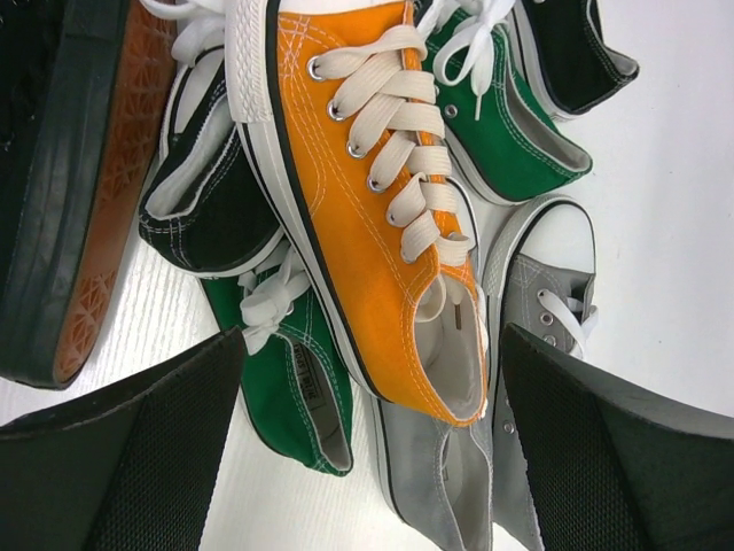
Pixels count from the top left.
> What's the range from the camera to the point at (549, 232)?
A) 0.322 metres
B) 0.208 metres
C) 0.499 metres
A)
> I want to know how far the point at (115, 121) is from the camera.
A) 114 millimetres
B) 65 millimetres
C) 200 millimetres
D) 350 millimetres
C)
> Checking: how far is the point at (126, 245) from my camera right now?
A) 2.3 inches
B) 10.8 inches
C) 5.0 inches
B)
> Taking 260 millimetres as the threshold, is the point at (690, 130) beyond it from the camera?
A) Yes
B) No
A)
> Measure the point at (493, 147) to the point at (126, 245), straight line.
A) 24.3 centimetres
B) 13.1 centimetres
A)
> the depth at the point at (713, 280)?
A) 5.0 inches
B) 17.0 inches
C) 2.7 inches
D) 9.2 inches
B)
